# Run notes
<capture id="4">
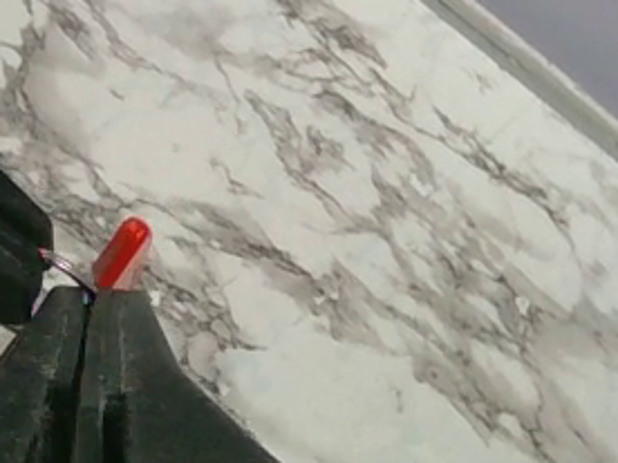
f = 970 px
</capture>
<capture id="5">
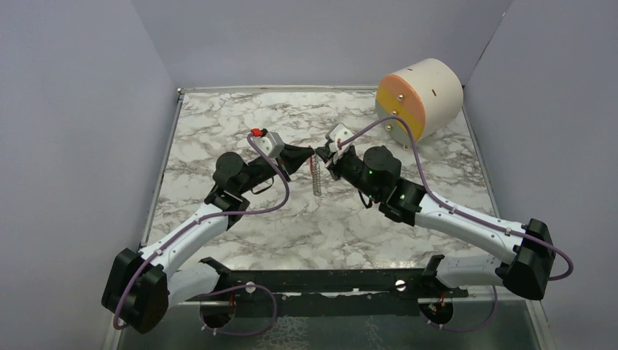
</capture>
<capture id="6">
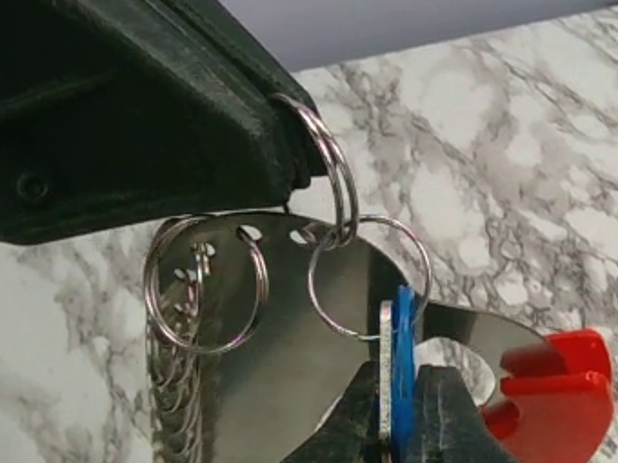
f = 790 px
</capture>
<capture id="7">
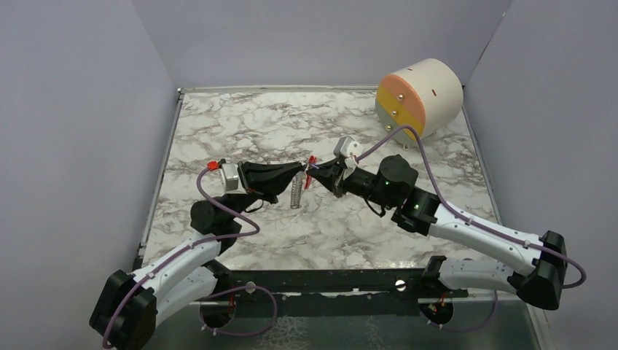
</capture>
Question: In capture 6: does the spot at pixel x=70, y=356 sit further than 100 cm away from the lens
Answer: no

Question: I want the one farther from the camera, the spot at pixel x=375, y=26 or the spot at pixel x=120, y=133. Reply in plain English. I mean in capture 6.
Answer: From the camera's viewpoint, the farther of the spot at pixel x=375, y=26 and the spot at pixel x=120, y=133 is the spot at pixel x=375, y=26.

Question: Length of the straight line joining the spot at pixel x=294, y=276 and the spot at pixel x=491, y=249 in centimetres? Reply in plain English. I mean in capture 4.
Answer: The segment joining the spot at pixel x=294, y=276 and the spot at pixel x=491, y=249 has a length of 12.4 cm.

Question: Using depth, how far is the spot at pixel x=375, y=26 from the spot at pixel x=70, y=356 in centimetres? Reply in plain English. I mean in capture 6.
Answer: The direct distance between the spot at pixel x=375, y=26 and the spot at pixel x=70, y=356 works out to 42.5 cm.

